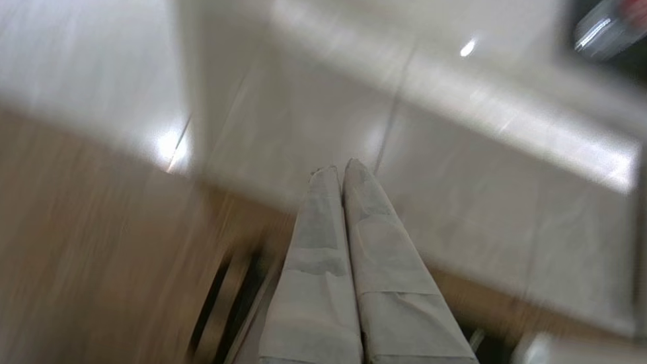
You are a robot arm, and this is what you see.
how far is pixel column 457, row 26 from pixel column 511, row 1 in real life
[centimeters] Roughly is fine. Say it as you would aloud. nine centimetres
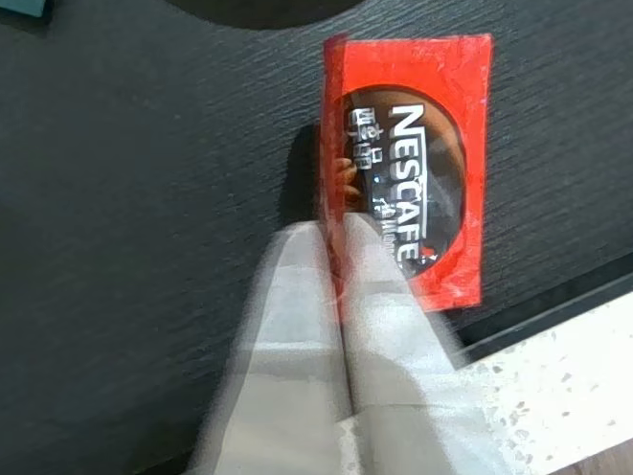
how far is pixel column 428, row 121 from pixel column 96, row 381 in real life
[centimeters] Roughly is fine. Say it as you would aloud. twelve centimetres
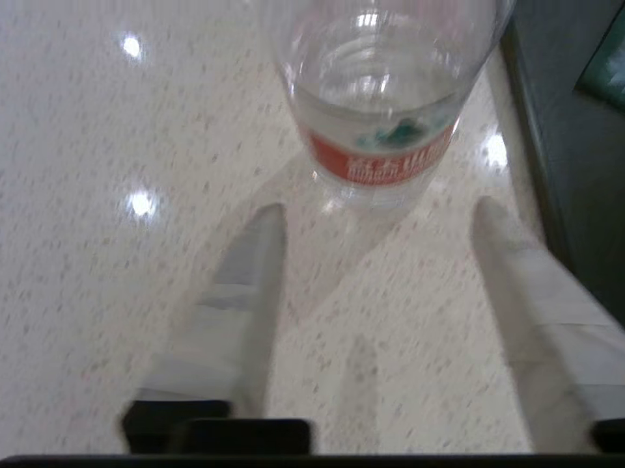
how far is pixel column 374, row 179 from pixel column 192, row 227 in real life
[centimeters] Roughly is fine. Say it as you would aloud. twelve centimetres
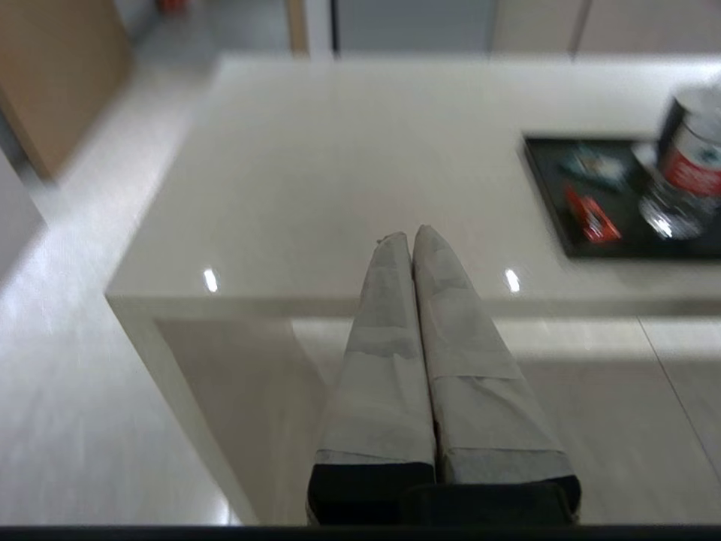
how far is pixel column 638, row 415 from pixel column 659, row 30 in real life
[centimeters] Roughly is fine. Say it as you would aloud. one hundred fifty-nine centimetres
